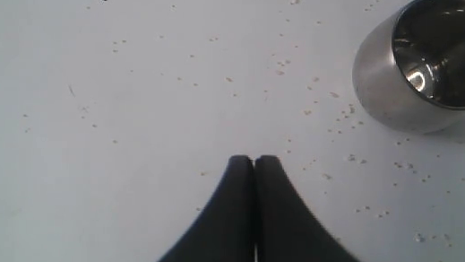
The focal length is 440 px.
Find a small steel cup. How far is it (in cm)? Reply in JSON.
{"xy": [432, 64], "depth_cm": 30.7}
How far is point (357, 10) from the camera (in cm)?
33.9
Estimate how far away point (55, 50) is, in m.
0.308
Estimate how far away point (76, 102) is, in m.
0.298
